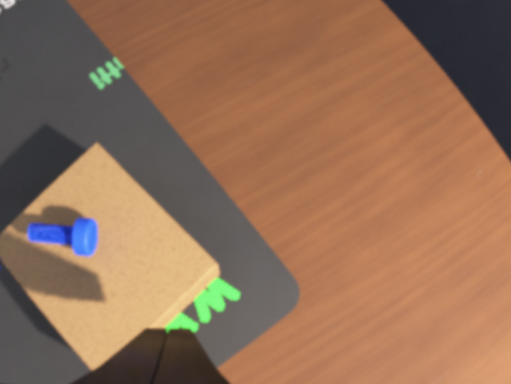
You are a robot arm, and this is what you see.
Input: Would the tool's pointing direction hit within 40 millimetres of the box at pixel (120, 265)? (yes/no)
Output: yes
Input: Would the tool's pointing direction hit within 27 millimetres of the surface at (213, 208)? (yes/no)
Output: no
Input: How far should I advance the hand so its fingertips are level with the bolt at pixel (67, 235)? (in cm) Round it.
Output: approx. 3 centimetres
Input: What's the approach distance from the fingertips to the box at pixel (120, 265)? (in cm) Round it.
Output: approx. 4 centimetres
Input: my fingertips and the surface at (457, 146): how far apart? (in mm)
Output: approx. 186 millimetres
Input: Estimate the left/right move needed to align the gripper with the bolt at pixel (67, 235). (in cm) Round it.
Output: left: 4 centimetres
